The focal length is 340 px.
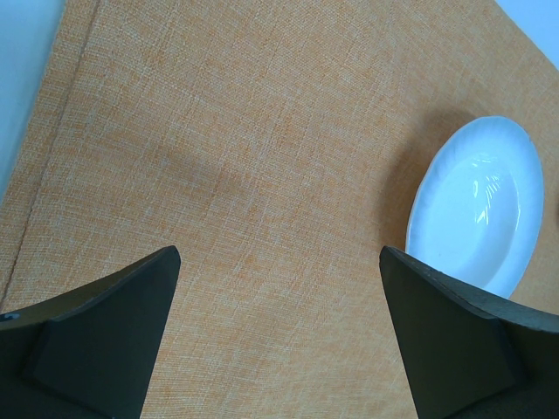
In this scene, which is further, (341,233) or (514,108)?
(514,108)

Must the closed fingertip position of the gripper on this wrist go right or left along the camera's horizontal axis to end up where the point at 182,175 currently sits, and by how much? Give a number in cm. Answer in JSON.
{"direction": "left", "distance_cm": 4.9}

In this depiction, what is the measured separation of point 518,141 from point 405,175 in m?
0.109

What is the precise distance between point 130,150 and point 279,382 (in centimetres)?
18.9

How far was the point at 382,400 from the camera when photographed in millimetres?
297

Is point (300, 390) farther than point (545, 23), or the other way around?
point (545, 23)

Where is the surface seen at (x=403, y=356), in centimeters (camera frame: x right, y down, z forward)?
(4.7, 6.5, 11.9)

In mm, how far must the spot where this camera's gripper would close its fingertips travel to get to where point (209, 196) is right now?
60

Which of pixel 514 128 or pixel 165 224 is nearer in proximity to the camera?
pixel 165 224

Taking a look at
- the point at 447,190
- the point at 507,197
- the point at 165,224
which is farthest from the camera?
the point at 507,197

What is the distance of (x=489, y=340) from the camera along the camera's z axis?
0.222ft

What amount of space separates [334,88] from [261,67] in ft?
0.176

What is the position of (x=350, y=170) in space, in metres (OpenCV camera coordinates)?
(0.053, -0.006, 0.243)

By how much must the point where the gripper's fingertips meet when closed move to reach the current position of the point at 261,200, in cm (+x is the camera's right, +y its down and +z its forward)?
(-0.7, -0.5, 6.3)

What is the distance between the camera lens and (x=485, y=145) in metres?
0.274

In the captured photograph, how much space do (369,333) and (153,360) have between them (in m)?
0.209

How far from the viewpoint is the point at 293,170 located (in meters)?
0.222

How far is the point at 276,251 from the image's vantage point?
0.221 m

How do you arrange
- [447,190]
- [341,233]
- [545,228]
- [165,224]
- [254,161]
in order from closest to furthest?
[165,224] → [254,161] → [341,233] → [447,190] → [545,228]

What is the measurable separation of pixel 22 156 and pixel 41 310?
0.106 m

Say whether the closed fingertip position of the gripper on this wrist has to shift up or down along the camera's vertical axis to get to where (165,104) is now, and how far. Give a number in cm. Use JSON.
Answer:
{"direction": "up", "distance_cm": 5.6}

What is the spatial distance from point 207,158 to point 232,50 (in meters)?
0.062

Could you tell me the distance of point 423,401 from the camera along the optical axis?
0.099 metres

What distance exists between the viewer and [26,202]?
0.155 meters

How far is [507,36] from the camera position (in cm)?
30.4

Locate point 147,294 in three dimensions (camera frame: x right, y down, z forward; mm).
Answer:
(-44, 40, 113)

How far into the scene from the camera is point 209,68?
0.191 metres
